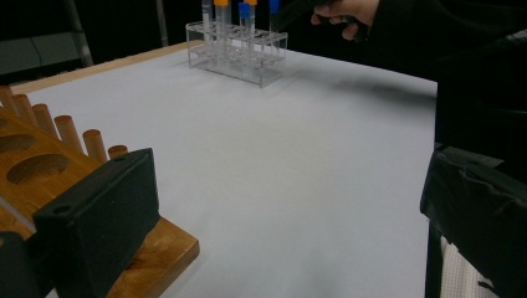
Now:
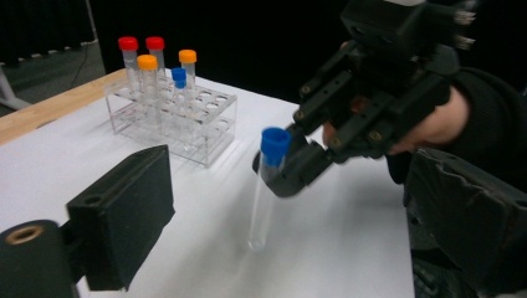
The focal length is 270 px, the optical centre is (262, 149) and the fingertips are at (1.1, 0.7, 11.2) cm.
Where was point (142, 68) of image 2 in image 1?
[216, 4]
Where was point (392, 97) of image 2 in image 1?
out of view
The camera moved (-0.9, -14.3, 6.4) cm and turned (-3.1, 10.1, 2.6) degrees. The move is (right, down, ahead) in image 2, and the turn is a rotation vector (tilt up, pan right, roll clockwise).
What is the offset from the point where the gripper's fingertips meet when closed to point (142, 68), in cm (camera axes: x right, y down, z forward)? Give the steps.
Match in image 1: (216, 4)
Lens distortion: small
Corrected for the turn = (216, 4) rotated by (3.1, -10.1, -2.6) degrees = (155, -20)
Parallax in y = -20 - 68 = -88 px
Pixels from centre = -20 - 149 = -169 px
Depth = (focal length * move down - pixels from centre * move ahead) / parallax = (270 * (-14.3) - (-169) * 6.4) / (-88) = (-3861 - (-1081.6)) / (-88) = -2779.4 / (-88) = 31.6 cm
Right of the camera ≈ -14.2 cm
Down from the camera ≈ -9.5 cm
Offset = (right, down, depth) - fingertips = (-14.2, -9.5, 31.6) - (1.1, 0.7, 11.2) = (-15.3, -10.2, 20.4) cm
Is that point where the fingertips would close? no
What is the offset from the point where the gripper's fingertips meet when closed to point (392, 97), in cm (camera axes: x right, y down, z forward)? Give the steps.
Match in image 1: out of view, so can't triangulate
Estimated depth ≈ 16.1 cm
Right of the camera = (x - centre x) * depth / focal length = (392 - 262) * 16.1 / 270 = 7.8 cm
Down from the camera = (y - centre y) * depth / focal length = (97 - 149) * 16.1 / 270 = -3.1 cm
Offset = (right, down, depth) - fingertips = (7.8, -3.1, 16.1) - (1.1, 0.7, 11.2) = (6.7, -3.8, 4.9) cm
Is that point where the fingertips would close? no
